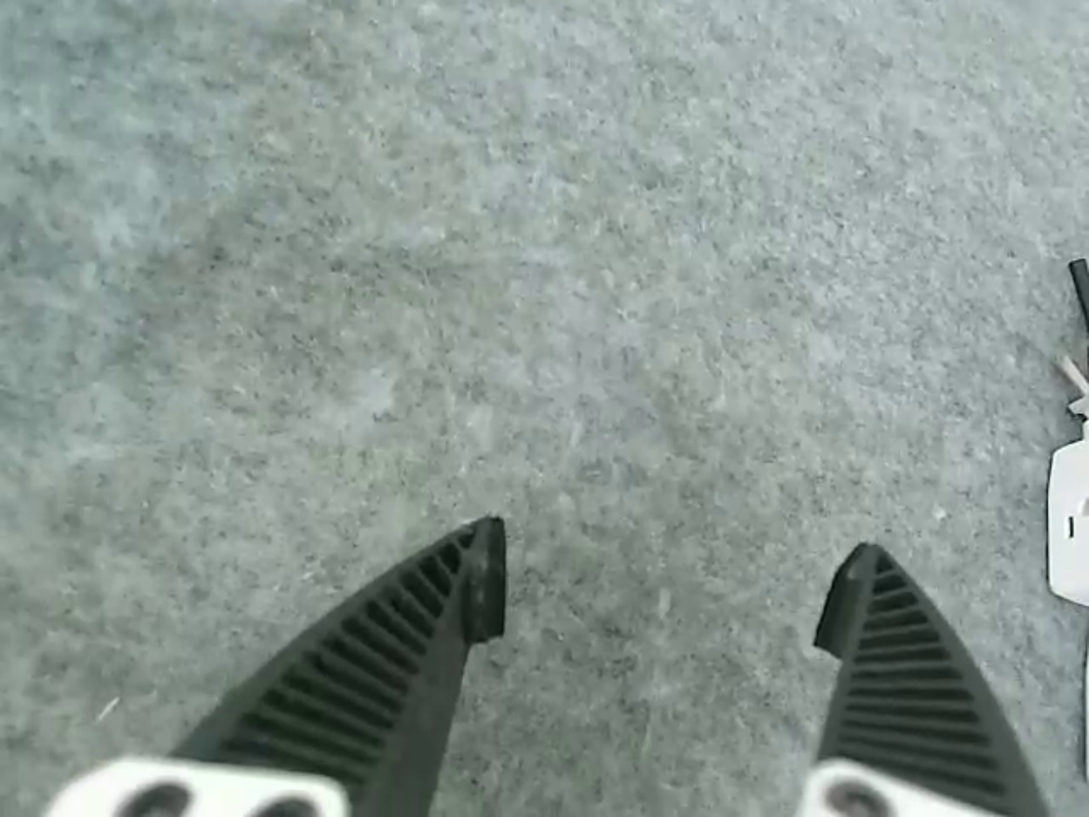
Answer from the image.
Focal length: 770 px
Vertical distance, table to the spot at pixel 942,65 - 0.00 m.
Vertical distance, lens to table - 0.16 m.
